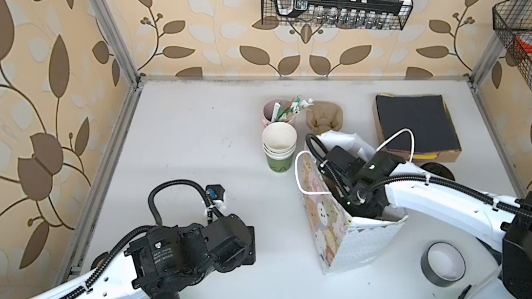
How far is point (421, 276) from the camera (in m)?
0.835
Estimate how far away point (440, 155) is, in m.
0.982
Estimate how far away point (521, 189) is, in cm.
101.4
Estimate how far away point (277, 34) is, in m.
1.124
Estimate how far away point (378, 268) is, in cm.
84.9
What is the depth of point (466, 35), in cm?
111.9
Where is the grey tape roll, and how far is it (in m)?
(427, 272), 0.808 m
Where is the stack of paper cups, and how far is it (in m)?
(278, 141), 0.967 m
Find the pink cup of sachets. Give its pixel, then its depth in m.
(274, 109), 0.900 m
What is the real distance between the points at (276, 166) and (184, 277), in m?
0.492
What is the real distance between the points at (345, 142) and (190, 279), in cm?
42.5
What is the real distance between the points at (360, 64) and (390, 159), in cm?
66.4
